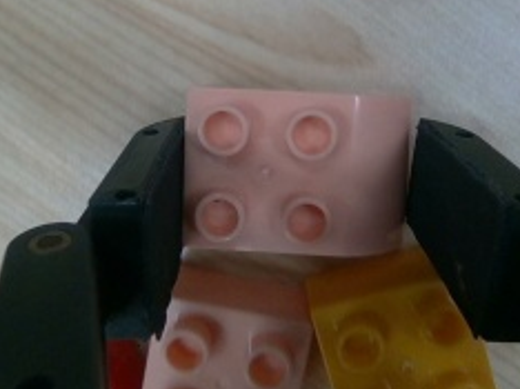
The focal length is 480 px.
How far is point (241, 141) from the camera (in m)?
0.09
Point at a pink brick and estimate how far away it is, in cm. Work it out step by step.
Position in the image: (296, 154)
Edges: (292, 251), (300, 91)
Apparent span = sqrt((300 - 292)^2 + (251 - 91)^2) = 160 px
Real span: about 2.9 cm
Distance from the camera = focal length * real span / apparent span = 480 * 2.9 / 160 = 8.7 cm
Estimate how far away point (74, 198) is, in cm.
11.5
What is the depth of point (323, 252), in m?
0.09
